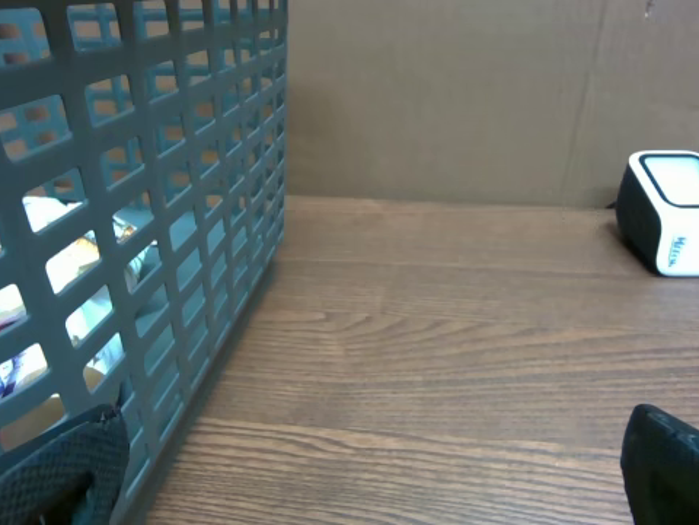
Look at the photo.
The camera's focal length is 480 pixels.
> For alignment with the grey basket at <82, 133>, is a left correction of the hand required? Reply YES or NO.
YES
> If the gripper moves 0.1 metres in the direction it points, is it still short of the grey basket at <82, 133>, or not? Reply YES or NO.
NO
